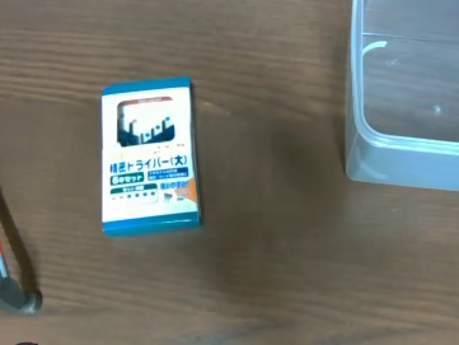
How wide is the box near 150,197, so I know how far to open the claw? Answer: Roughly 0.077 meters
Work out how far the box near 150,197 is from the camera's viewpoint. Answer: Roughly 0.331 meters
